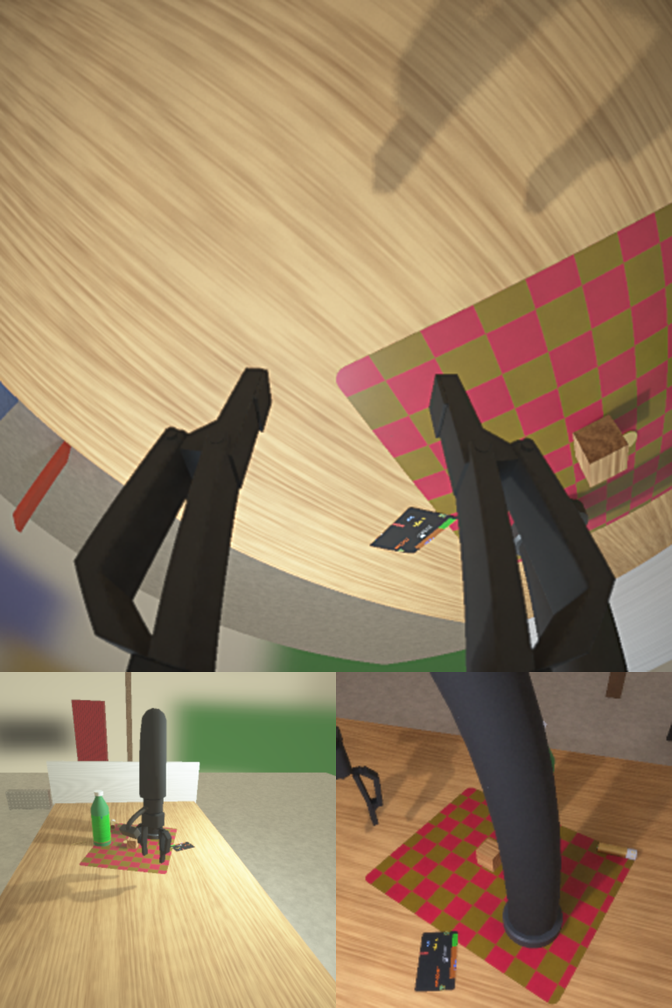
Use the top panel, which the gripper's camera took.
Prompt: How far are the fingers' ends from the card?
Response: About 10.0 inches.

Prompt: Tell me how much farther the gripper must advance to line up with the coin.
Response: About 2.5 inches.

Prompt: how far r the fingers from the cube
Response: About 8.4 inches.

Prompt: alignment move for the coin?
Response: Right: 9.8 inches, down: 4.5 inches.

